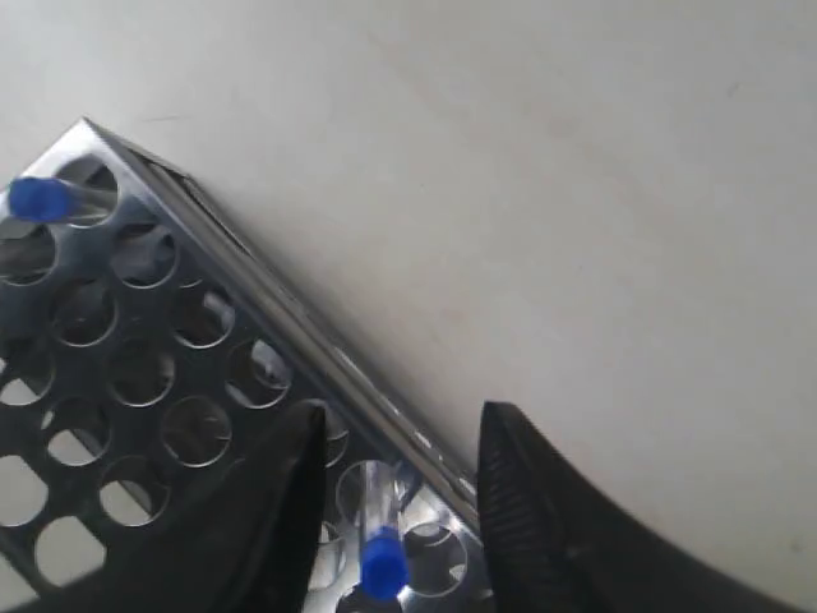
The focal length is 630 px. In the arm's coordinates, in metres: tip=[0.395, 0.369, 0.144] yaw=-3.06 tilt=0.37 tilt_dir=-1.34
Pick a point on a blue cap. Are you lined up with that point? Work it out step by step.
Blue cap: at (384, 571)
Where the gripper would land: (419, 357)
Error right in the picture: about -0.005 m
Error up in the picture: about -0.038 m
Picture right, in the arm's axes = (cos(yaw), sin(yaw)) = (cos(-3.06), sin(-3.06)) = (-0.997, -0.082)
Picture up, in the arm's axes = (-sin(yaw), cos(yaw)) = (0.082, -0.997)
Move = error right * picture right + error up * picture up = -0.005 * (-0.997, -0.082) + (-0.038) * (0.082, -0.997) = (0.002, 0.038) m
New position = tip + move = (0.395, 0.369) + (0.002, 0.038) = (0.397, 0.407) m
Distance to move = sqrt(0.002^2 + 0.038^2) = 0.038 m
Lined up (within 0.02 m)? 0.038 >= 0.02, so no
